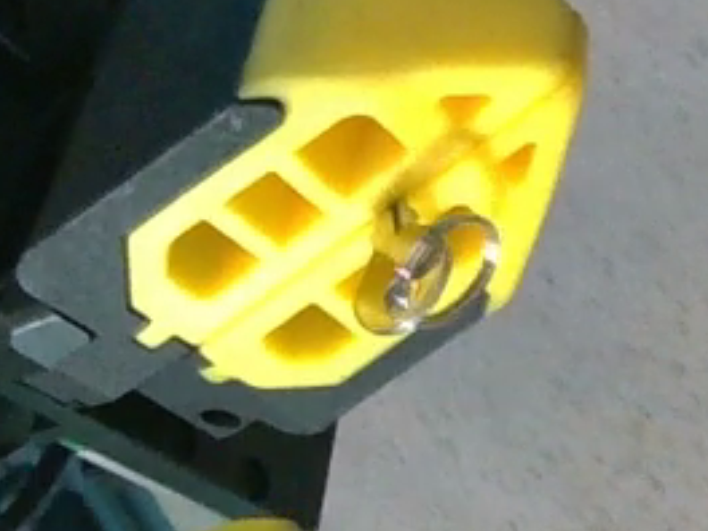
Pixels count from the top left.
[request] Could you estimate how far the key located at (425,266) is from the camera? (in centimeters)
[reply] I'd say 13.4 cm.
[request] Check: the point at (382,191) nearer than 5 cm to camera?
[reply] Nope.
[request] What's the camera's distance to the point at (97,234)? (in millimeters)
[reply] Approximately 128 mm.
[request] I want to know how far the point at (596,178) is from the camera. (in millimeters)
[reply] Roughly 397 mm.
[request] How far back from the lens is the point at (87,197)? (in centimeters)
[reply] Looks like 12.7 cm.
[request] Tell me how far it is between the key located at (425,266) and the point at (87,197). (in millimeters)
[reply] Just about 41 mm.
